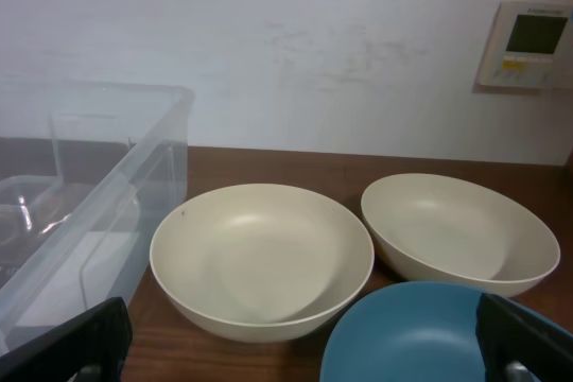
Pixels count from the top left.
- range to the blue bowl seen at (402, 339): 273 mm
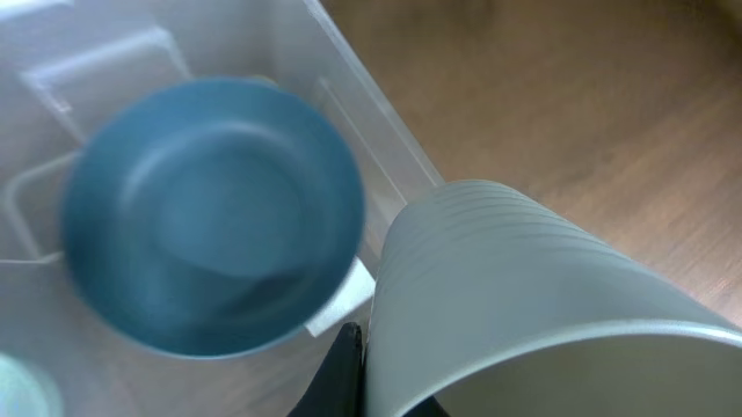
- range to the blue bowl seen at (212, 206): 315 mm
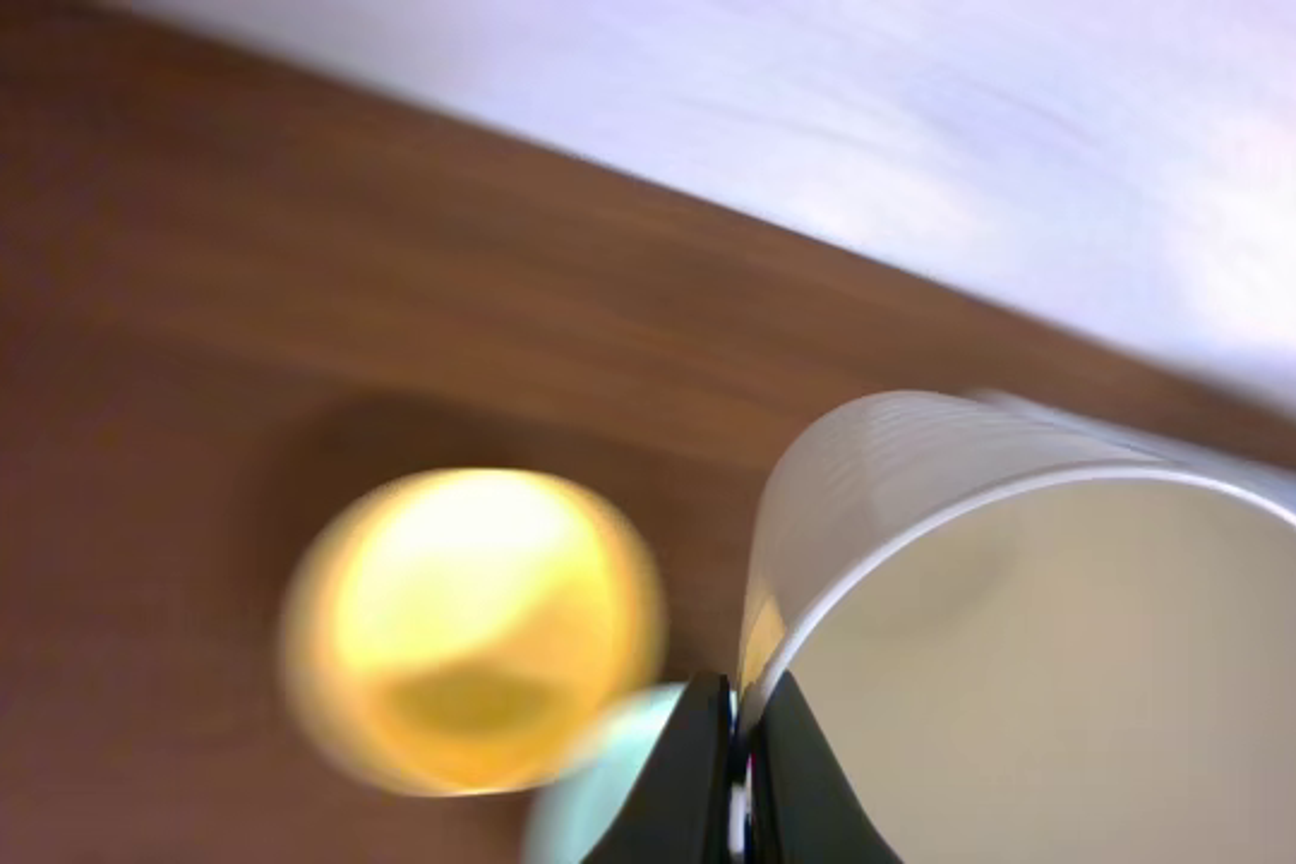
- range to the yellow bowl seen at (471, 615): 336 mm
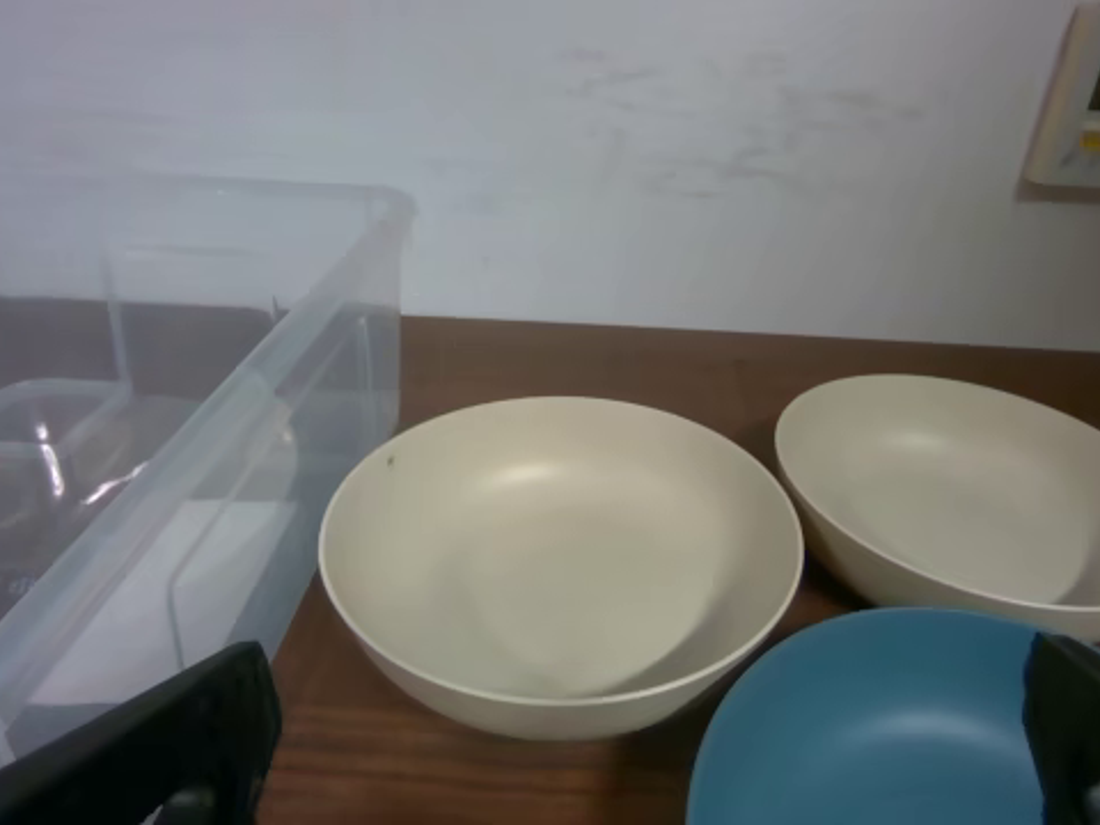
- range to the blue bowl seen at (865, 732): 273 mm
